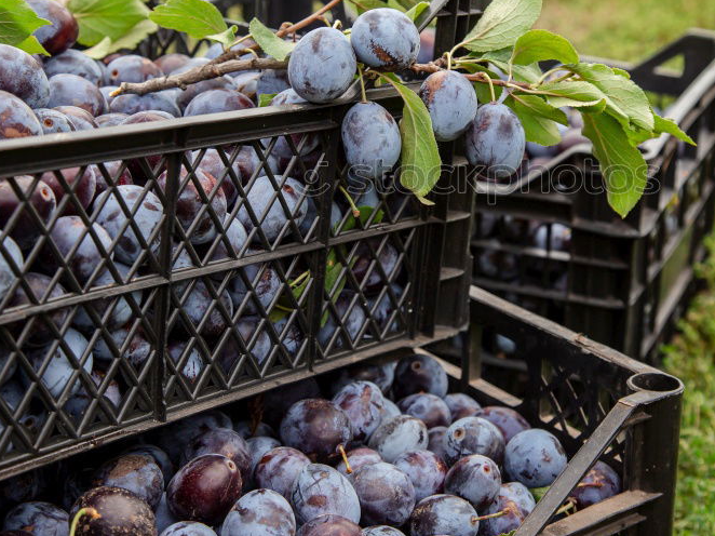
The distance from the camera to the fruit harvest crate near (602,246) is 1374 millimetres.
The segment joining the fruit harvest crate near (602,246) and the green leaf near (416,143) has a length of 402 millimetres.
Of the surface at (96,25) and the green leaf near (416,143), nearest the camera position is the green leaf near (416,143).
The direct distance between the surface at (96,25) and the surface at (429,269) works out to 316 millimetres.
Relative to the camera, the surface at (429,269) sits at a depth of 1096 millimetres.
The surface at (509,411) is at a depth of 1178 millimetres.
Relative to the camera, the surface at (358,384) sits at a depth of 1134 millimetres.
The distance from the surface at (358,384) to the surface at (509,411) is 112 millimetres.
